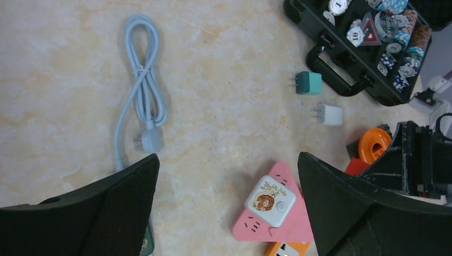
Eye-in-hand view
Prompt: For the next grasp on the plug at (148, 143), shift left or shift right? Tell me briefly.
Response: Hmm, left.

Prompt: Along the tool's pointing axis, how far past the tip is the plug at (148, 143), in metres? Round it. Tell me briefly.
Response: About 0.12 meters, forward only.

